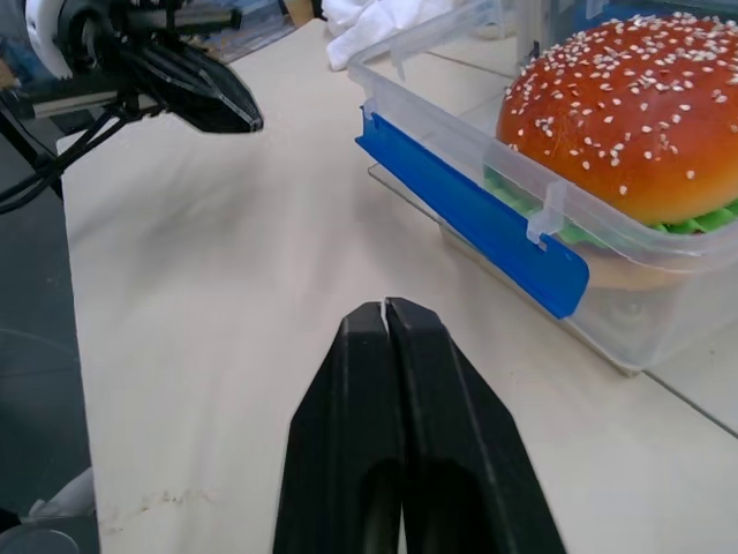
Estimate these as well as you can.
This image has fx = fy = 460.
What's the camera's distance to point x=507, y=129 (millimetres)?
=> 192
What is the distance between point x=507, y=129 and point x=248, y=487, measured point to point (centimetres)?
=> 19.0
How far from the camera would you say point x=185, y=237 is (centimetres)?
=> 35.0
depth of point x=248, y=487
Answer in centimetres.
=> 19.9
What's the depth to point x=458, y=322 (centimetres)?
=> 22.5
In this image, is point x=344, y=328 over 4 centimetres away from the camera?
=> Yep
